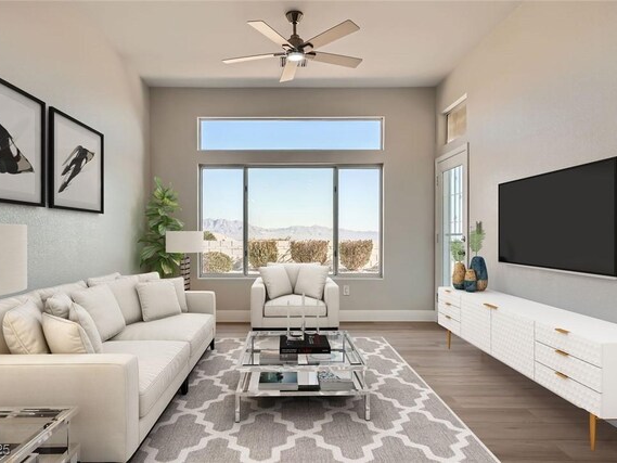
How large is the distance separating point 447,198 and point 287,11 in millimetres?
3035

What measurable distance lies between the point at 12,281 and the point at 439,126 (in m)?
5.14

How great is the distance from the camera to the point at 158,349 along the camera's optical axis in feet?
8.45

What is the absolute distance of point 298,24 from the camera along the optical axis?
369 cm

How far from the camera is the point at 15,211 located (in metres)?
2.51

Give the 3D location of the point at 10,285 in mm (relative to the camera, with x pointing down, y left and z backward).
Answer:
(198, 1093, -1391)

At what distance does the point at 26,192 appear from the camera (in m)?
2.60

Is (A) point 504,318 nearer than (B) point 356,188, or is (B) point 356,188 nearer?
(A) point 504,318

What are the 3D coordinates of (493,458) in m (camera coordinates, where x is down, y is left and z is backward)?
(1.24, -1.01, -2.16)

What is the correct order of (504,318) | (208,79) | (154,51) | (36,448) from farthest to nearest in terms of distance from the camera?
(208,79) > (154,51) > (504,318) > (36,448)

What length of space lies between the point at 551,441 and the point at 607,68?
2337mm

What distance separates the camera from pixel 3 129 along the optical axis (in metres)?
2.38

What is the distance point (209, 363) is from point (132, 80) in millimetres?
3419

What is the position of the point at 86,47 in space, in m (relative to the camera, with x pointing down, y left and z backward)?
(-1.67, 2.02, -3.47)

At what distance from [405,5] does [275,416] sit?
3.47 metres

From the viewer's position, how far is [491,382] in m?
3.27

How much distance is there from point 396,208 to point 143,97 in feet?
12.1

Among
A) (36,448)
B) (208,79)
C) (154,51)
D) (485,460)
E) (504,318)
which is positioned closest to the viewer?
(36,448)

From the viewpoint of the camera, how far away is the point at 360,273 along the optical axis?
5.56 metres

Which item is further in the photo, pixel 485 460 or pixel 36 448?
pixel 485 460

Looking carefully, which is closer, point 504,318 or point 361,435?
point 361,435

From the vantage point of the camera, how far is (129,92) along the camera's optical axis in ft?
14.8

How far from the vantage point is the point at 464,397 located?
9.76ft
